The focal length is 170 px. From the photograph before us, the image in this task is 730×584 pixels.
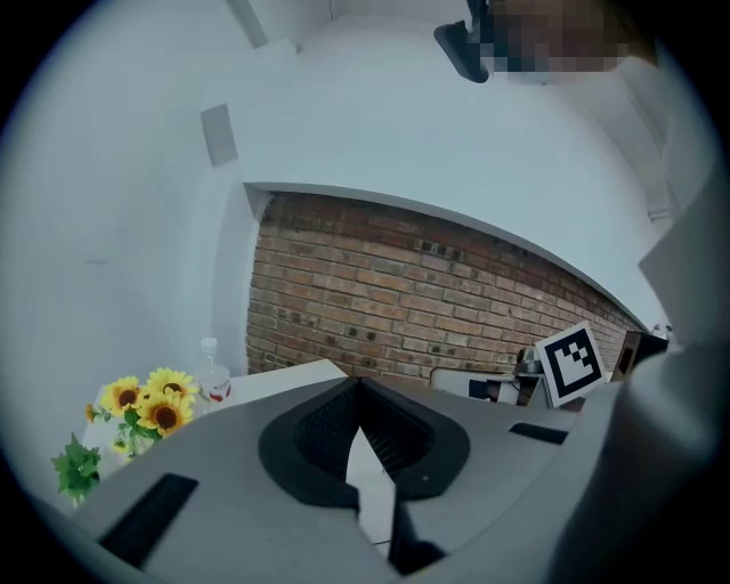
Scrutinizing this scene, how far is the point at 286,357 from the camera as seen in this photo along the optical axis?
732mm

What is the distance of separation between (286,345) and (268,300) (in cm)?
21.8

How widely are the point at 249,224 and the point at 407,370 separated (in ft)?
3.089

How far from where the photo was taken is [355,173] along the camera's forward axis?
0.504m

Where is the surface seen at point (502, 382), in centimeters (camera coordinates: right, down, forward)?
(14.3, 9.4, 13.5)

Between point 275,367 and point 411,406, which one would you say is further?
point 275,367

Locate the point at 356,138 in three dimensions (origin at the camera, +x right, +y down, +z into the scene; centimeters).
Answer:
(-2.4, -53.7, 48.6)

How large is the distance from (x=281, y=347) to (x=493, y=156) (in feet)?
3.919

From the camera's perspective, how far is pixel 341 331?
2.325ft

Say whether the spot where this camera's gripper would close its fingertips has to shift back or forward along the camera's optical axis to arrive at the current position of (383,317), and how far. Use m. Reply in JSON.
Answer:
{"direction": "forward", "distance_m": 0.586}

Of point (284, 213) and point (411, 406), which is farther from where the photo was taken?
point (284, 213)

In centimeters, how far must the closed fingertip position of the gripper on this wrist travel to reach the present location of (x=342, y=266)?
60.5

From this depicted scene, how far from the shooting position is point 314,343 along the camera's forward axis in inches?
28.31

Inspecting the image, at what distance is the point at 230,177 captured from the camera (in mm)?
474

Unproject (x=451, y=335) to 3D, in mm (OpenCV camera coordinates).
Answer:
(382, 196, 689)

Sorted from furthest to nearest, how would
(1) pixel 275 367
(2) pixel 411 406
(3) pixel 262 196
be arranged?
(1) pixel 275 367 > (3) pixel 262 196 > (2) pixel 411 406

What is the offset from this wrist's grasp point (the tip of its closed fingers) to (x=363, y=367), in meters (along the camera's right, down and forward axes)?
(-0.009, 0.285, 0.608)

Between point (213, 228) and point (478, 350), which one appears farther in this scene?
point (478, 350)

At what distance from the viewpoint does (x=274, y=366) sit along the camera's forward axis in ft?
2.430

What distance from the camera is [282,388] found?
467 millimetres

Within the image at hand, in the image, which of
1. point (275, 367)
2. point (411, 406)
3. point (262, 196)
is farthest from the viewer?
point (275, 367)

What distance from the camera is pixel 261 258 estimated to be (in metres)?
0.700

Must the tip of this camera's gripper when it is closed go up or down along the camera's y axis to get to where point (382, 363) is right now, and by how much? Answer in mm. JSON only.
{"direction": "down", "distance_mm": 261}

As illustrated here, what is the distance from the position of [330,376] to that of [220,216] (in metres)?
0.721

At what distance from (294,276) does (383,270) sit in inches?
14.73

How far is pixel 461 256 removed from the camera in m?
0.661

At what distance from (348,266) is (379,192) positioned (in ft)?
0.997
